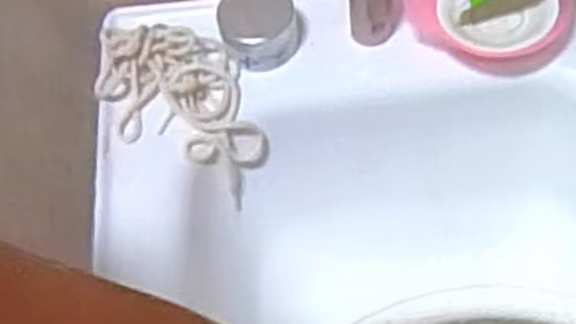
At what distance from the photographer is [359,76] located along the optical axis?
676 mm

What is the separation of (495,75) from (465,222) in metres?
0.126

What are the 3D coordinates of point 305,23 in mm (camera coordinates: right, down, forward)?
(14, -110, 692)

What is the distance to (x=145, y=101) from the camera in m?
0.667

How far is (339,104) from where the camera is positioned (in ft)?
2.237

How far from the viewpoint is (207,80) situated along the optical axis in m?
0.662

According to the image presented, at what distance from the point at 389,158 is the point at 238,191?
0.402 feet

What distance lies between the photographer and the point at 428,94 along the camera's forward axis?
66.6cm

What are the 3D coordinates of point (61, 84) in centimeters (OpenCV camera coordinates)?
(-20.2, -7.0, 79.9)

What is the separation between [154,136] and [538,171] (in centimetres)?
29.5

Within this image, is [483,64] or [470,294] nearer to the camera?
[470,294]

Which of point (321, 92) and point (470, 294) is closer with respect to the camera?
point (470, 294)

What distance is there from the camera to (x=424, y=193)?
705 mm

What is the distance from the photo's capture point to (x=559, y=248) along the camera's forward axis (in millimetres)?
685

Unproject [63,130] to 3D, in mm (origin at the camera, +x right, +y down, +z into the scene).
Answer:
(-213, -30, 852)

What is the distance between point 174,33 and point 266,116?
9.4 centimetres

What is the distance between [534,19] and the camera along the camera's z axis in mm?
648

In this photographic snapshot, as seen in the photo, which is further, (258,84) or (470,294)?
(258,84)

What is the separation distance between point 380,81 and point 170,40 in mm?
163

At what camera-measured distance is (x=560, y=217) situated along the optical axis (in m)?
0.678

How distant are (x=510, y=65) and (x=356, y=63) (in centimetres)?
11.9
